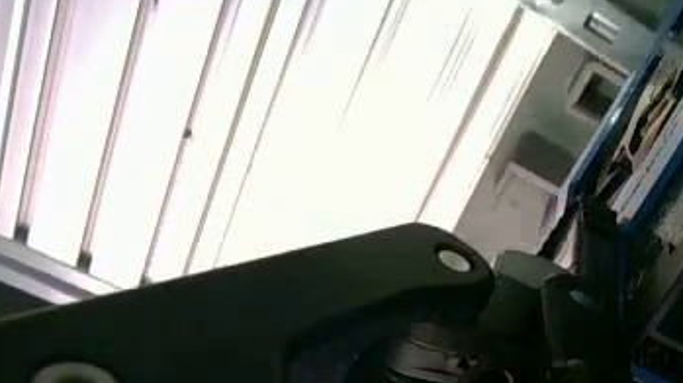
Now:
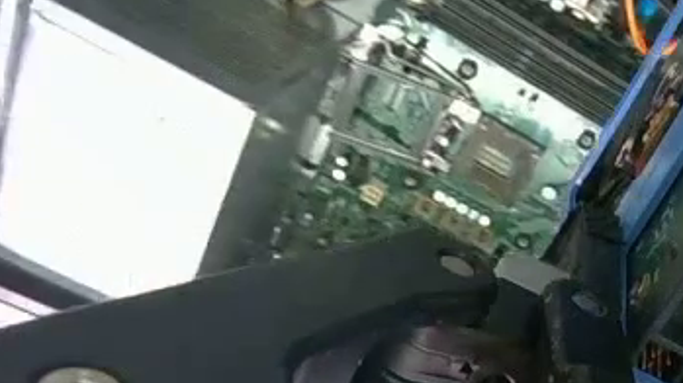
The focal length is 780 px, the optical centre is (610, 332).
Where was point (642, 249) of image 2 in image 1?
moved
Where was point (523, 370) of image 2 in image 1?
moved
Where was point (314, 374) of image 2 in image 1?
on the gripper
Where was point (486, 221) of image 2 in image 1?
out of view
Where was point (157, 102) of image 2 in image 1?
out of view
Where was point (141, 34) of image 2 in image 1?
out of view
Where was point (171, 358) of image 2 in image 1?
on the gripper
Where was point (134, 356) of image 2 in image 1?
on the gripper
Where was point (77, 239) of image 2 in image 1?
out of view
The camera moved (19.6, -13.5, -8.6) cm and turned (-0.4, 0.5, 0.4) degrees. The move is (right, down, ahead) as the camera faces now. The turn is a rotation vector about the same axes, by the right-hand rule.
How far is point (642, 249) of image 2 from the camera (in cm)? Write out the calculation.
In image 1: it moved, so can't triangulate
Depth ≈ 14.2 cm
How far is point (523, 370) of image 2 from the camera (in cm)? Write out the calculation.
In image 1: it moved, so can't triangulate
Depth ≈ 11.0 cm
